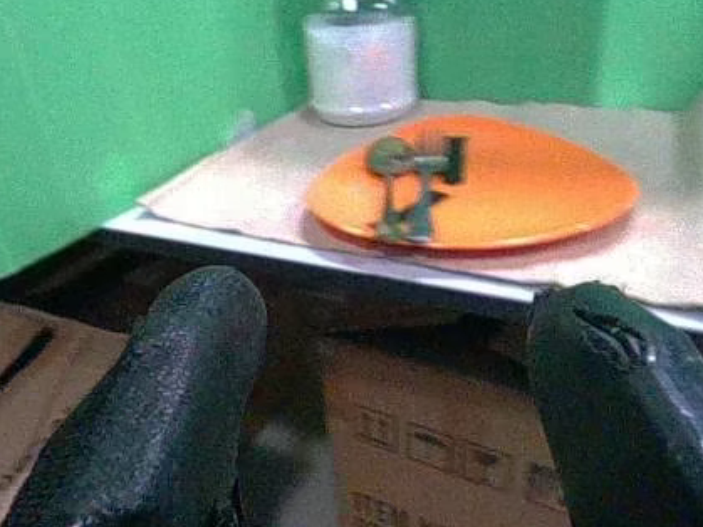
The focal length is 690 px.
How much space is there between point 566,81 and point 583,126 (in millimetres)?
75

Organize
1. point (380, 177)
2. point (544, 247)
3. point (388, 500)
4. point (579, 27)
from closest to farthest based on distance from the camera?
point (544, 247)
point (380, 177)
point (579, 27)
point (388, 500)

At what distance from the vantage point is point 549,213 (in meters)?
0.449

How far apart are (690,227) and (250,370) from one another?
0.411 m

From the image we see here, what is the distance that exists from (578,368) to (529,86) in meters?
0.619

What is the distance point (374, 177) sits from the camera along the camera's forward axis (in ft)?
1.716

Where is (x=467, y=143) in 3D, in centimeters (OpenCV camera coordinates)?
(9.5, -9.9, 56.1)

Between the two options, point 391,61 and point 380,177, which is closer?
point 380,177

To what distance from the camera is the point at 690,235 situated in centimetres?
42.4

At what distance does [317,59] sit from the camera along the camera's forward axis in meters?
0.627

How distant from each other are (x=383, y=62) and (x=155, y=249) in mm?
277

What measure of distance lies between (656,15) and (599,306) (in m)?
0.594

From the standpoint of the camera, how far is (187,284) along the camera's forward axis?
0.294 ft

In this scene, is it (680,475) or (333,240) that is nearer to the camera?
(680,475)

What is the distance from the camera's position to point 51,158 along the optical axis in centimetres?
45.7

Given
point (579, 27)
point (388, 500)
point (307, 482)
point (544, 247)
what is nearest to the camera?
point (544, 247)

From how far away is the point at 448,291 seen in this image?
0.405 meters

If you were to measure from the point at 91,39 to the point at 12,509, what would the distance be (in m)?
0.469

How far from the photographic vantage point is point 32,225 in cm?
45.6

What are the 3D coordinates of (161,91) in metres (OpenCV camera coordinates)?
(-0.148, -0.135, 0.529)

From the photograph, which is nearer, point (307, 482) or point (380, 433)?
point (380, 433)

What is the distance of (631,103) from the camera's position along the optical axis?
0.625m

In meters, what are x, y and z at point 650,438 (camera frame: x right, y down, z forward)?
(0.029, 0.017, 0.067)
